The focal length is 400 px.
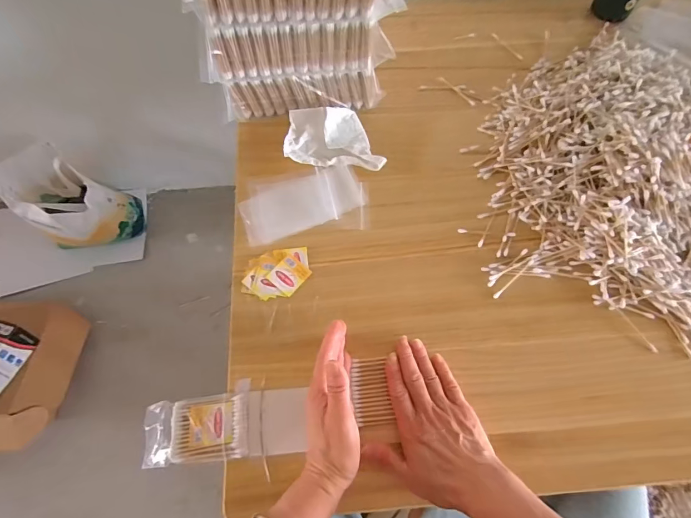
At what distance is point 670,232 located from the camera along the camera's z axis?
1.699ft

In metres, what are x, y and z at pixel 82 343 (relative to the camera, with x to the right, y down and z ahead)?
(-0.773, 0.248, 1.162)

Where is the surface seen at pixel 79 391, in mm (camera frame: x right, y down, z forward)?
(-757, 376, 1126)

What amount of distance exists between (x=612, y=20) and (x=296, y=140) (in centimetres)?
60.8

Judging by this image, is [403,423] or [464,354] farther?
[464,354]

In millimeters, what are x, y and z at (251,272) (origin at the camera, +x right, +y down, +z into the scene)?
(-121, 17, 511)

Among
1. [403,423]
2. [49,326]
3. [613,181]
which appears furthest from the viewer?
[49,326]

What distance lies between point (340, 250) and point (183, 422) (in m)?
0.271

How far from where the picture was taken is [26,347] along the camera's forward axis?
3.610 feet

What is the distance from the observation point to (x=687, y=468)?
1.383ft

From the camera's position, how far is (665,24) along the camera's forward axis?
0.683 metres

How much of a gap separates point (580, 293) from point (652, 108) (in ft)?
0.896

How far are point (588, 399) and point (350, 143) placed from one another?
45.0 cm

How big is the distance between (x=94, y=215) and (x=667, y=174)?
128.0 centimetres

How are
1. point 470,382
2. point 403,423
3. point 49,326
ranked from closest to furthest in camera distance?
point 403,423 < point 470,382 < point 49,326

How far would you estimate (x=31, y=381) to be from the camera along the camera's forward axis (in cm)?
107.7

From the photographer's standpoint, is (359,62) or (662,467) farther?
(359,62)

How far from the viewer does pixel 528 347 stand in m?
0.476

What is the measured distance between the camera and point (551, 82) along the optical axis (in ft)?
2.051

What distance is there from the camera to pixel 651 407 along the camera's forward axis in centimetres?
45.2

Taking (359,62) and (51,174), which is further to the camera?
(51,174)

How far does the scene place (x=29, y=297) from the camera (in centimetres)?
125.9

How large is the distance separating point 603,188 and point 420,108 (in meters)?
0.288
